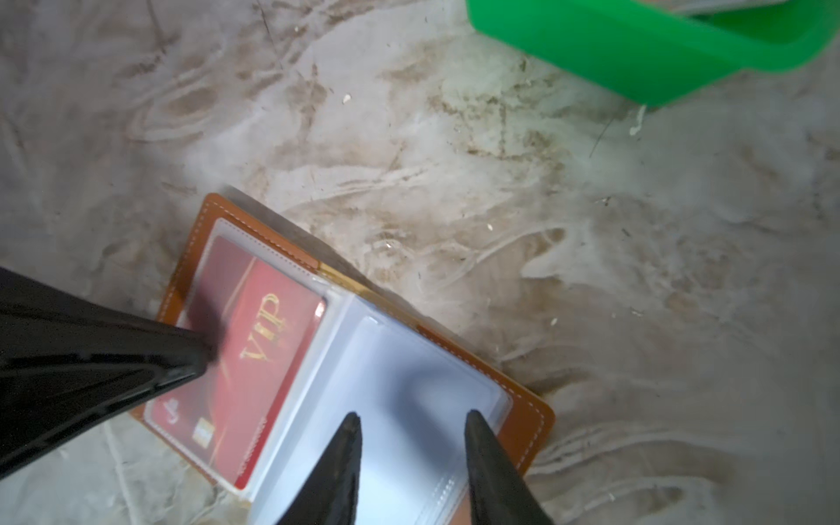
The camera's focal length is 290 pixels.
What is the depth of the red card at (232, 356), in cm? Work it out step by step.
Real span ≈ 8.3 cm
Edge pixels: (190, 452), (272, 267)
Span in pixels = √((272 - 190)² + (452 - 267)²) = 202 px
Depth = focal length × real span / span in pixels = 290 × 8.3 / 202 = 11.9 cm
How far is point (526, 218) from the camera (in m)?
0.111
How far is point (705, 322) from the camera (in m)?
0.102
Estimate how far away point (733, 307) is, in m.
0.100
